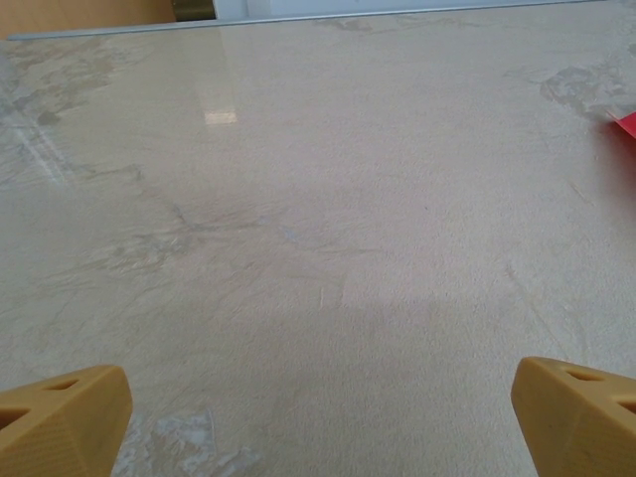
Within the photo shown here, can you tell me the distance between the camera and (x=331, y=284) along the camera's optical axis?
0.609 ft

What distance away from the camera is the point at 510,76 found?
0.961 ft

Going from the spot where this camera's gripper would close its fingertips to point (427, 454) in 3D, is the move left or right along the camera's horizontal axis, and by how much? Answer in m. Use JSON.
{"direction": "right", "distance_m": 0.041}

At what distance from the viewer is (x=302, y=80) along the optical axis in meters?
0.298

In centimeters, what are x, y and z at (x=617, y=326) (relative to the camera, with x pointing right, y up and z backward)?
(13.3, -3.9, -16.7)

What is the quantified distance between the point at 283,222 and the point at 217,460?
115mm

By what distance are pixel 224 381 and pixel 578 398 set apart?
0.126 m

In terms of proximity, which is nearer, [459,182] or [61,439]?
[61,439]

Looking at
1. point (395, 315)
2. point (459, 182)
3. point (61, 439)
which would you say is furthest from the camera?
point (459, 182)

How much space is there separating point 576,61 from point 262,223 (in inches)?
11.22

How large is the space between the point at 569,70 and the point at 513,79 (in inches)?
1.88

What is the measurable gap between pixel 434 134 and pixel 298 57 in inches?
5.56

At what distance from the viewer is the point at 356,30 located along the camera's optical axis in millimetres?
348

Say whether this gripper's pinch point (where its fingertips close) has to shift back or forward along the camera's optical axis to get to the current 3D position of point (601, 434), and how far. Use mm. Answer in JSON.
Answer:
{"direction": "back", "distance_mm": 28}

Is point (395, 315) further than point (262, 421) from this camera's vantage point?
Yes

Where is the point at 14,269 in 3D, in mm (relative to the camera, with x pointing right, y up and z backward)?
(-154, -17, -197)

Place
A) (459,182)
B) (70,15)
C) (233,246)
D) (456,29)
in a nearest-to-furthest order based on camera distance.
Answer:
(233,246), (459,182), (456,29), (70,15)

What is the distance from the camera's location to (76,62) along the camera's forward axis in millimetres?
331

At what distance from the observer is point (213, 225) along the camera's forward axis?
21.1 centimetres

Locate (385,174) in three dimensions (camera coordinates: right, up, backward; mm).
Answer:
(42, 37, -230)

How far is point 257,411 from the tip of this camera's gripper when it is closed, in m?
0.071

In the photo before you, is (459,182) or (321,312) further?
(459,182)

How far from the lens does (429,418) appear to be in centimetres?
14.7

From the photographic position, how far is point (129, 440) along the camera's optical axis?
5.74 inches

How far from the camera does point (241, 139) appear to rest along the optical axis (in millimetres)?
256

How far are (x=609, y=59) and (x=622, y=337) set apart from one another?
25.0 cm

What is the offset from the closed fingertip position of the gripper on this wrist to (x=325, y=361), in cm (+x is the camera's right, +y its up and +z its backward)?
(0.4, -1.8, -6.9)
